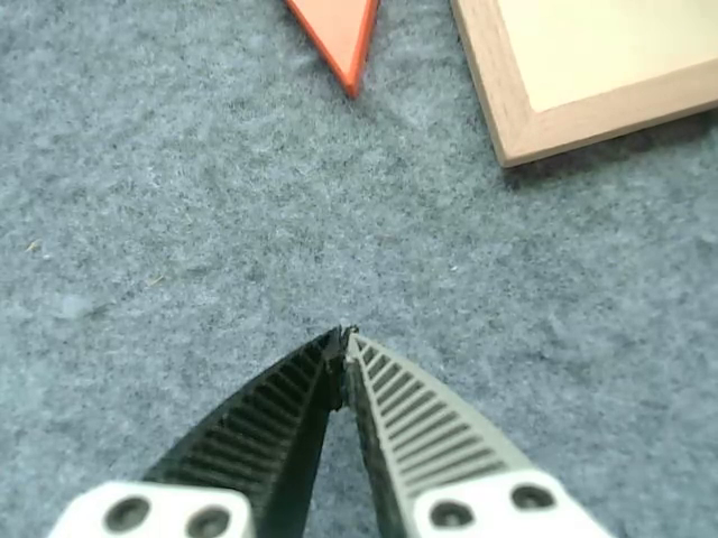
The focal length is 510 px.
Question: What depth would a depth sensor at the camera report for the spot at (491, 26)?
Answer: Roughly 0.127m.

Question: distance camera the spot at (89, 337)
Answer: The camera is 0.142m from the spot at (89, 337).

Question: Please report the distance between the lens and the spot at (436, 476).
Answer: Estimated at 0.080m.

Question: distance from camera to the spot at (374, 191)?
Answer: Roughly 0.135m from the viewpoint.

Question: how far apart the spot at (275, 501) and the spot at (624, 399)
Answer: Roughly 0.085m in a straight line.

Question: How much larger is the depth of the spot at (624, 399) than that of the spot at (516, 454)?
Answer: 0.036m, approximately.

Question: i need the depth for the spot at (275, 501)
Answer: 0.081m, roughly.

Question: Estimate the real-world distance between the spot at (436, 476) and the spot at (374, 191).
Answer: The distance is about 0.077m.

